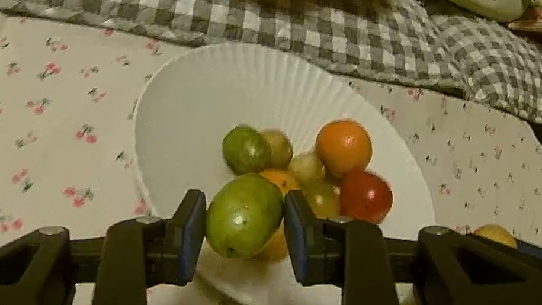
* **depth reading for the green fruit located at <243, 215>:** 148 millimetres
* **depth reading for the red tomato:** 266 millimetres
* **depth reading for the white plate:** 299 millimetres
